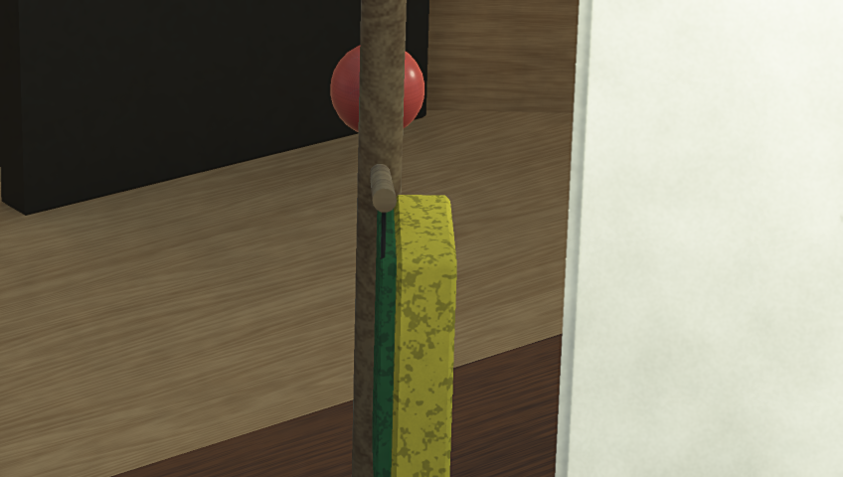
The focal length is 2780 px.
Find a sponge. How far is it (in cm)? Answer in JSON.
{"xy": [415, 339], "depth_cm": 102.0}
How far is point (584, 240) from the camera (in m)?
0.607
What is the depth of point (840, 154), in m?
0.584
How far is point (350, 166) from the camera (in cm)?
367.5
